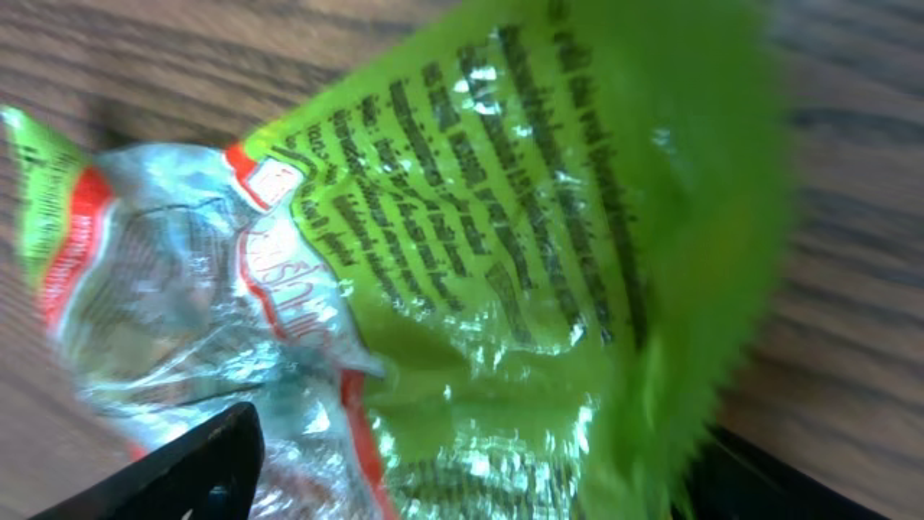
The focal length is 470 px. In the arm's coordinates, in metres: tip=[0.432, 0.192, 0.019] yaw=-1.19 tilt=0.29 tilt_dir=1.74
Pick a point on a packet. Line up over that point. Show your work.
Packet: at (456, 269)
Spot straight below the gripper: (467, 404)
Offset right in the picture ≈ -0.004 m
Offset up in the picture ≈ 0.031 m
Picture right, in the arm's axes = (cos(yaw), sin(yaw)) = (cos(-1.19), sin(-1.19)) = (0.372, -0.928)
Picture up, in the arm's axes = (-sin(yaw), cos(yaw)) = (0.928, 0.372)
Move = offset right × picture right + offset up × picture up = -0.004 × (0.372, -0.928) + 0.031 × (0.928, 0.372) = (0.027, 0.015) m
Goal = tip + move = (0.432, 0.192) + (0.027, 0.015) = (0.459, 0.207) m
Distance to move = √(0.027² + 0.015²) = 0.031 m
Lined up before the move (within 0.02 m)? 0.031 ≥ 0.02, so no
